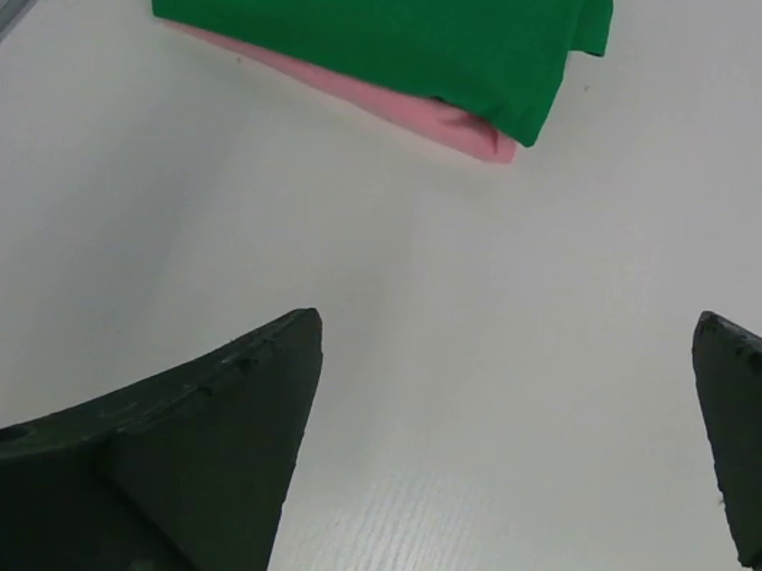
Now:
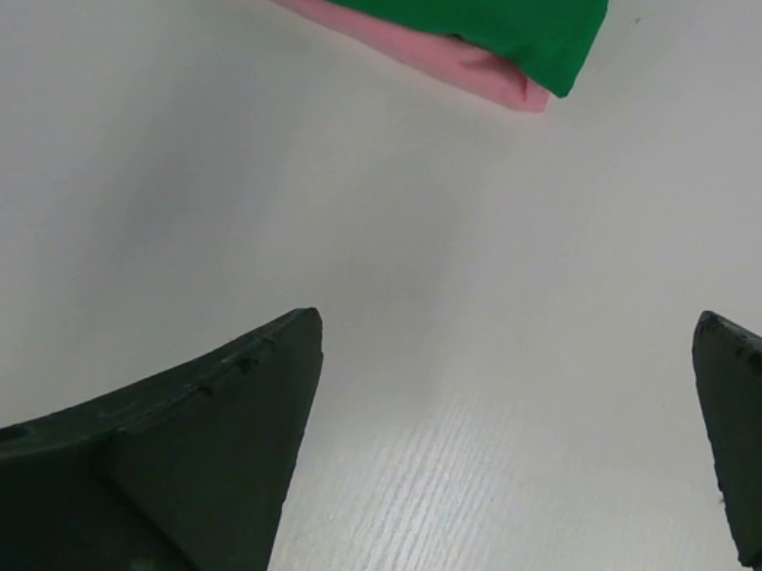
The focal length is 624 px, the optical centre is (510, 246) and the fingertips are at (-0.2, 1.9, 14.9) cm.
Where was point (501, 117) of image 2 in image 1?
[471, 167]
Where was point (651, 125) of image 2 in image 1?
[603, 173]
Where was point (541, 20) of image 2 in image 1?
[510, 84]
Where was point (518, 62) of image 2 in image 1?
[490, 119]
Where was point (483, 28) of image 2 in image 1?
[461, 90]
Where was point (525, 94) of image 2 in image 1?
[496, 147]
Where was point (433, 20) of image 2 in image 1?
[418, 85]
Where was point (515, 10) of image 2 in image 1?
[488, 76]
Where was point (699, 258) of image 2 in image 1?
[646, 289]
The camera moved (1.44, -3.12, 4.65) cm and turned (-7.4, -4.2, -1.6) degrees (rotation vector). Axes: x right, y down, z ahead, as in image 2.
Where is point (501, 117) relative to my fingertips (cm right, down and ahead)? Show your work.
Match in image 1: (471, 167)
Lens distortion: small
Corrected for the turn = (471, 167) rotated by (7.4, 4.2, 1.6) degrees = (520, 83)
Disparity in y = 83 - 117 = -34 px
Pixels from centre = 83 - 246 = -163 px
Depth = (focal length × move down - pixels from centre × move ahead) / disparity = (624 × (-3.12) - (-163) × 4.65) / (-34) = (-1946.88 - (-757.95)) / (-34) = -1188.93 / (-34) = 35.0 cm
Right of the camera = (x - centre x) × depth / focal length = (501 - 510) × 35.0 / 624 = -0.5 cm
Down from the camera = (y - centre y) × depth / focal length = (117 - 246) × 35.0 / 624 = -7.2 cm
Offset = (right, down, depth) - fingertips = (-0.5, -7.2, 35.0) - (-0.2, 1.9, 14.9) = (-0.3, -9.1, 20.1) cm
Between the fingers? no
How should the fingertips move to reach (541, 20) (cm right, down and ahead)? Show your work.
Match in image 1: (510, 84)
Lens distortion: small
Corrected for the turn = (510, 84) rotated by (7.4, 4.2, 1.6) degrees = (563, -5)
Disparity in y = -5 - 20 = -25 px
Pixels from centre = -5 - 246 = -251 px
Depth = (focal length × move down - pixels from centre × move ahead) / disparity = (624 × (-3.12) - (-251) × 4.65) / (-25) = (-1946.88 - (-1167.15)) / (-25) = -779.73 / (-25) = 31.2 cm
Right of the camera = (x - centre x) × depth / focal length = (541 - 510) × 31.2 / 624 = 1.5 cm
Down from the camera = (y - centre y) × depth / focal length = (20 - 246) × 31.2 / 624 = -11.3 cm
Offset = (right, down, depth) - fingertips = (1.5, -11.3, 31.2) - (-0.2, 1.9, 14.9) = (1.7, -13.2, 16.3) cm
Between the fingers? no
